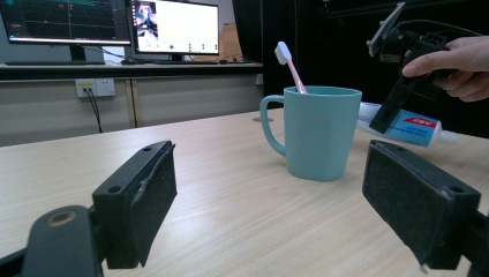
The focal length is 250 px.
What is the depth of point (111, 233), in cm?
6.4
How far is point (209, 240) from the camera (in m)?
0.195
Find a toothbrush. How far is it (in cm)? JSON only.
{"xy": [287, 60], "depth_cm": 33.1}
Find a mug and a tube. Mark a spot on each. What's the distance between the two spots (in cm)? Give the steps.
Mug: at (316, 132), depth ≈ 26.8 cm
Tube: at (411, 128), depth ≈ 32.9 cm
Gap in the image plane ≈ 14.4 cm
Depth gap = 32.9 - 26.8 = 6.1 cm
Straight-line distance = √(gap in the image plane² + depth gap²) = √(14.4² + 6.1²) = 15.6 cm
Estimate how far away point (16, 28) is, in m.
1.300
